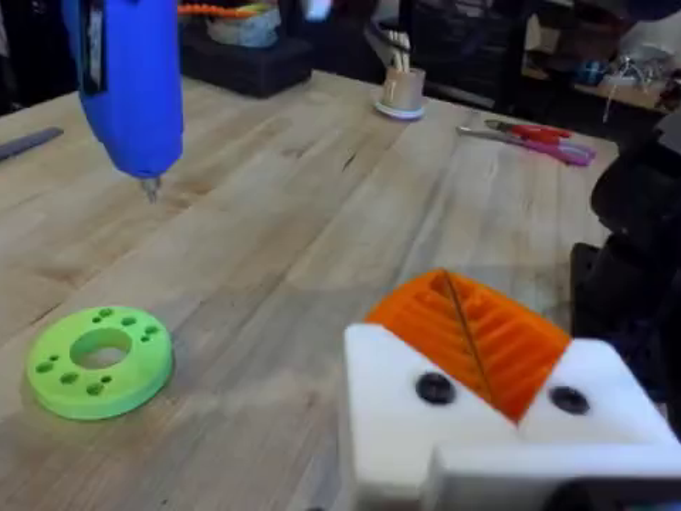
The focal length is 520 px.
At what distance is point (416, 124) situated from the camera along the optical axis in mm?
815

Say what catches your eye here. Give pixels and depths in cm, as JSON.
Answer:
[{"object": "thin red-handled screwdriver", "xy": [538, 138], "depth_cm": 80.1}, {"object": "green disc", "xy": [98, 364], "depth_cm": 34.3}]

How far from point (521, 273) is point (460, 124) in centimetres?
39.8

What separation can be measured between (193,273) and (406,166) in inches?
13.62

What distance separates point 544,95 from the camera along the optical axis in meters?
1.883

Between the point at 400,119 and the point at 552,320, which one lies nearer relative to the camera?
the point at 552,320

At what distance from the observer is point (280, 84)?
84.4 cm

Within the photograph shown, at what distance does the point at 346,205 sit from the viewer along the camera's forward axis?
57.8 cm

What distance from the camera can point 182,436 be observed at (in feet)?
1.027

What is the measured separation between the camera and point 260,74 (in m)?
0.786

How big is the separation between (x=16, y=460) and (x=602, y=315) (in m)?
0.442

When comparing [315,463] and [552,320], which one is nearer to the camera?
[315,463]

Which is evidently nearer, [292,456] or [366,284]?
[292,456]

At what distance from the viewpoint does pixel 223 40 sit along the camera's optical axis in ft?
2.706

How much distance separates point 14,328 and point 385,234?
1.109ft

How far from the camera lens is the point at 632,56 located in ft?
6.285

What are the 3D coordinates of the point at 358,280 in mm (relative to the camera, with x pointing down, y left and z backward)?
(22, -16, -466)

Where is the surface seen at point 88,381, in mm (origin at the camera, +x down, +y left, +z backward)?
(78, 156, -314)
